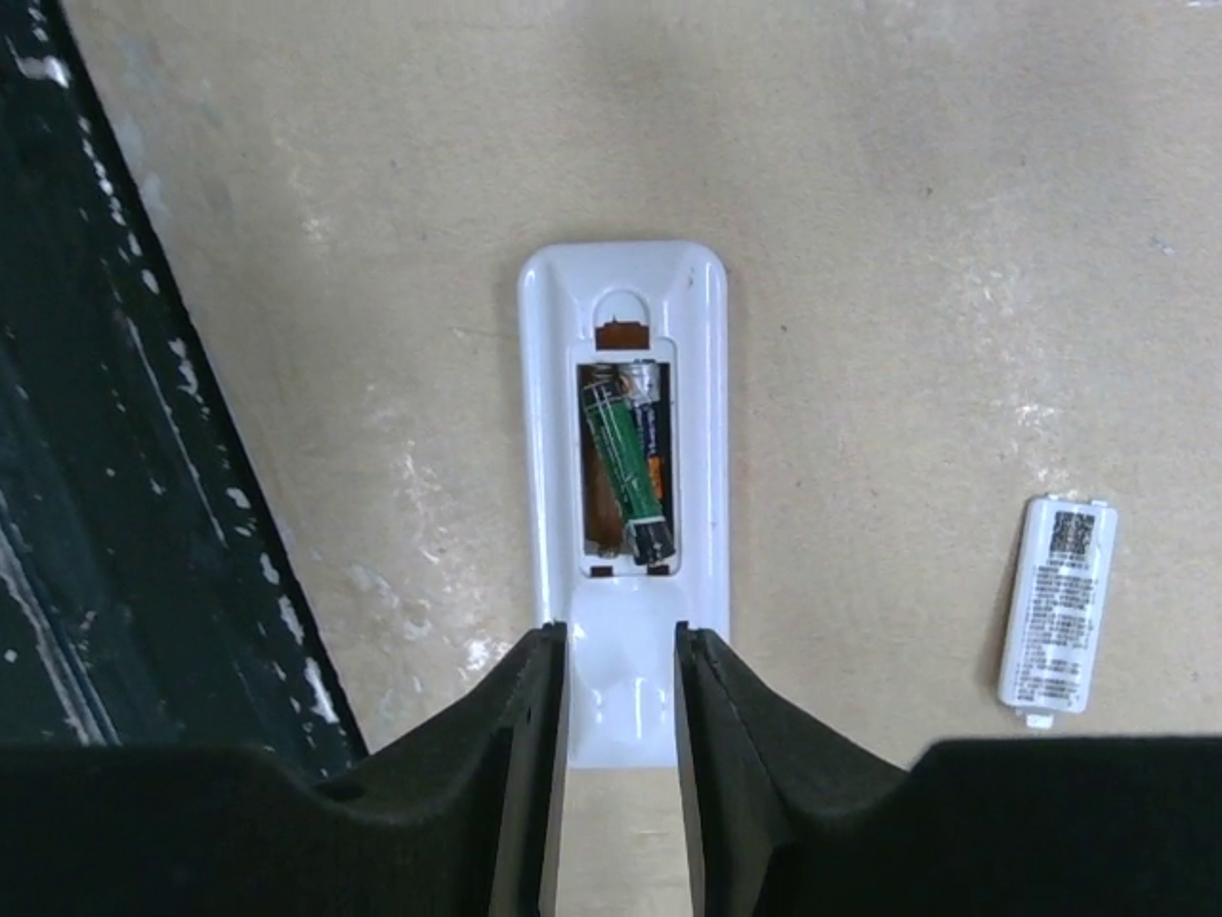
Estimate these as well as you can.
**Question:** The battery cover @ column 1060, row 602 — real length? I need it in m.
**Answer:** 0.058 m or so.

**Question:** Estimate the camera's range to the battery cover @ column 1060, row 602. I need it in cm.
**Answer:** Estimated at 21.8 cm.

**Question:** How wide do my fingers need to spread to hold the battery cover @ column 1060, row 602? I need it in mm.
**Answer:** I'd estimate 25 mm.

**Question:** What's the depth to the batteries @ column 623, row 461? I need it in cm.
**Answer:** That's 19.3 cm.

